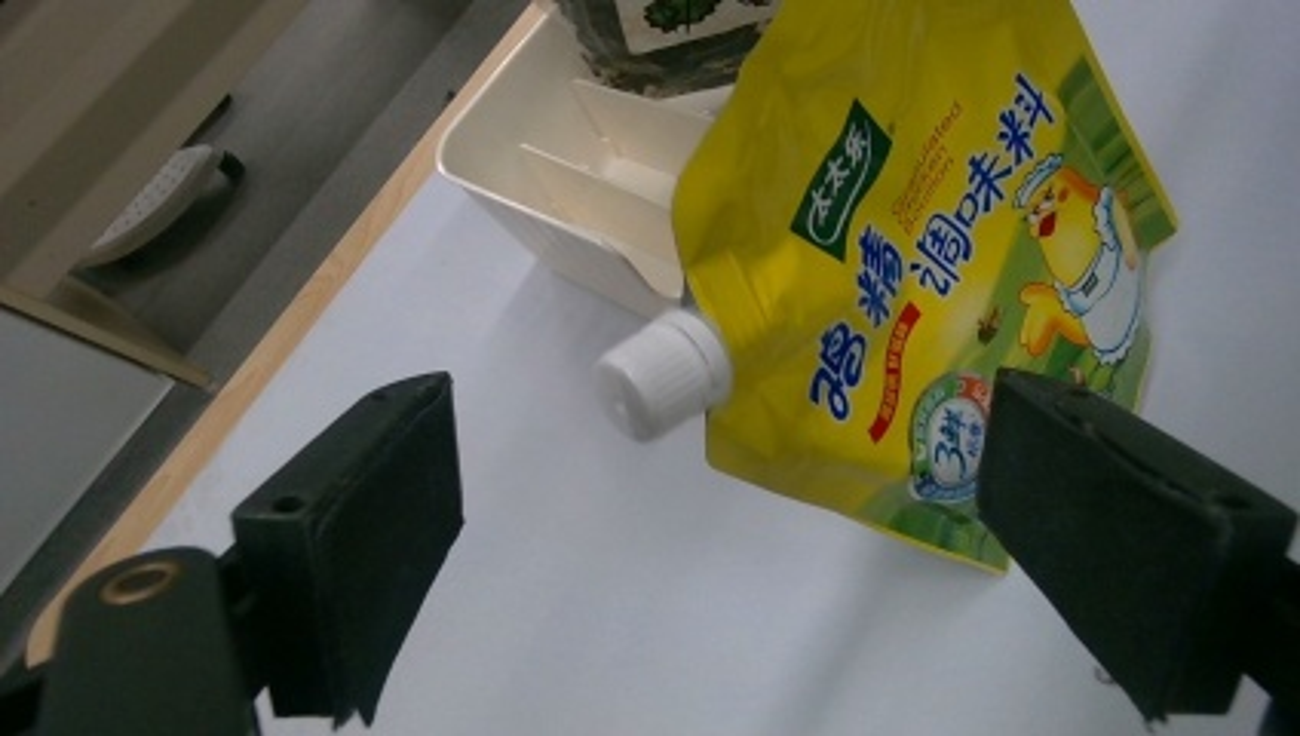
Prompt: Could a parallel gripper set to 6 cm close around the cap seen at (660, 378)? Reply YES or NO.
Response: YES.

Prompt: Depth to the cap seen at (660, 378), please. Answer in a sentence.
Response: The camera sees the cap seen at (660, 378) at a depth of 12.1 cm.

